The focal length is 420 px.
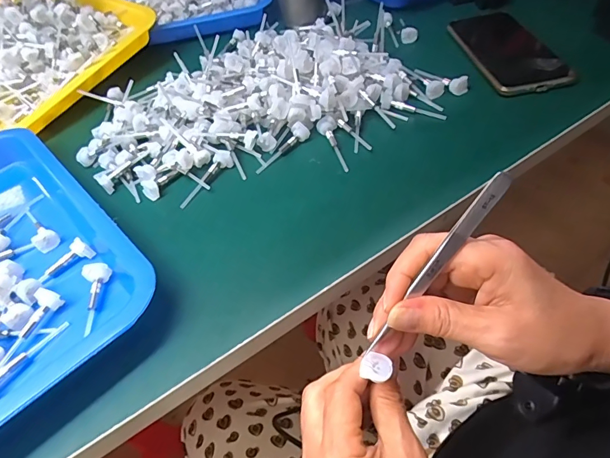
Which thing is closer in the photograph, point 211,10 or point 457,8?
point 457,8

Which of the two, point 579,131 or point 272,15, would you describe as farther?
point 272,15

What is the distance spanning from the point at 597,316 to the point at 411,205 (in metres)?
0.155

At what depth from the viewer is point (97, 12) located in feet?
1.830

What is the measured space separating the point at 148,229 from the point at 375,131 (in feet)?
0.748

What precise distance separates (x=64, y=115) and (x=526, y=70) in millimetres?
759

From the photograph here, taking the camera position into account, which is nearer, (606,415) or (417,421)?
(606,415)

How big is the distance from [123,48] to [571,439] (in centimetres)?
60.3

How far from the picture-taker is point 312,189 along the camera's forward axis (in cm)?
37.3

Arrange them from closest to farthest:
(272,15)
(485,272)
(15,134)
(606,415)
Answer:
(485,272) < (606,415) < (15,134) < (272,15)

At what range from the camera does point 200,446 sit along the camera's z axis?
0.490 meters

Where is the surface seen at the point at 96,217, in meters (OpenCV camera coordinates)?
(-0.166, -0.009, 0.331)

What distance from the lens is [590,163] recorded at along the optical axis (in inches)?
45.70

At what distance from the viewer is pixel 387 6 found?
0.563 m

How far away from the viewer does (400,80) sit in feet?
1.425

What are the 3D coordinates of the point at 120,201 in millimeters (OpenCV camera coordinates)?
(-172, -26, 386)

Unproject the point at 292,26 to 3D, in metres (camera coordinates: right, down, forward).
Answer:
(-0.017, -0.280, 0.573)

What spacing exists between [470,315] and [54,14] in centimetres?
60.3

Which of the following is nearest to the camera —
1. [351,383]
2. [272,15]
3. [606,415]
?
[351,383]

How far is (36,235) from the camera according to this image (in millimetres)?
350

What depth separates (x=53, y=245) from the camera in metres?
0.353

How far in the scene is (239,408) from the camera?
0.507 m

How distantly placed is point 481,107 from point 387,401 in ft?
1.000
